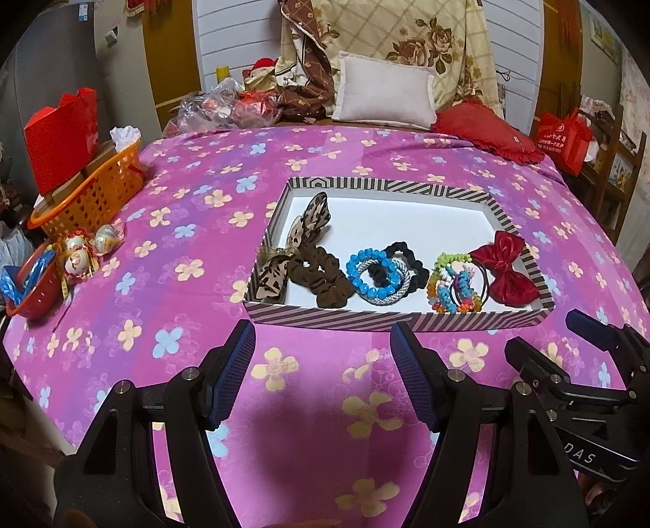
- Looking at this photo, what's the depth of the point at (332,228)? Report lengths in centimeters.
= 32.9
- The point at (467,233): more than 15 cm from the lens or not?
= Yes
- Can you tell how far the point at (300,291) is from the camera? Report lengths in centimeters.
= 26.0
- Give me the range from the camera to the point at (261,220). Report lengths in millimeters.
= 351
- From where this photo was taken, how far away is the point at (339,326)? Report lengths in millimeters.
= 222
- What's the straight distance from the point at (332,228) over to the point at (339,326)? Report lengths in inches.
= 5.9
